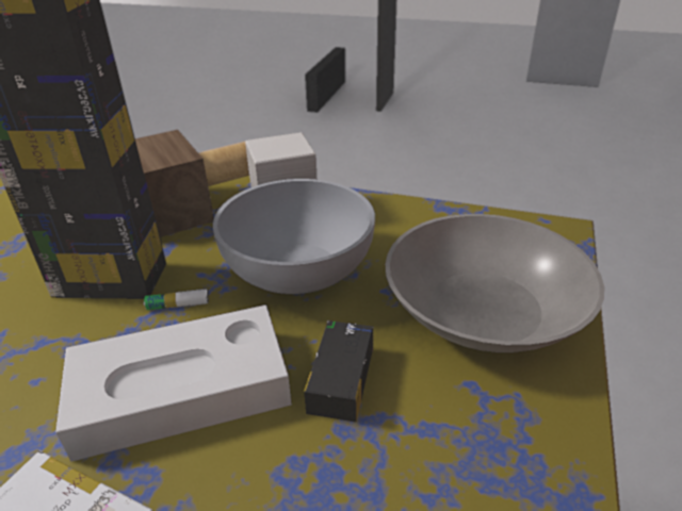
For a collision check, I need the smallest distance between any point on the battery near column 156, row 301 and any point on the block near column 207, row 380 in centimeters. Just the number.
4.2
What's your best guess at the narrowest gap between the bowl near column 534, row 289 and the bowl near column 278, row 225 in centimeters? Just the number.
1.5
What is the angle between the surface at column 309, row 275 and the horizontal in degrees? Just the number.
81
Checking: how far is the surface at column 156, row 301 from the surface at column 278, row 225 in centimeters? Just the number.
11.8
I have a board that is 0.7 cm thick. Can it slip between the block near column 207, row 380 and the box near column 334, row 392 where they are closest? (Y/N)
Y
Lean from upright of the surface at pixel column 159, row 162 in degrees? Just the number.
90
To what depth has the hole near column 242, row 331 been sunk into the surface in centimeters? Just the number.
0.6
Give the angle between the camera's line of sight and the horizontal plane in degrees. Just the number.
36
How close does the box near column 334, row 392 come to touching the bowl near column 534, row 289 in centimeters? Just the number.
2.3
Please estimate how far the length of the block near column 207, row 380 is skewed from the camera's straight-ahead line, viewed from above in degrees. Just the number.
73
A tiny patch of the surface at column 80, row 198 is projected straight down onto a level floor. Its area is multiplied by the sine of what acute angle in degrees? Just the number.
0
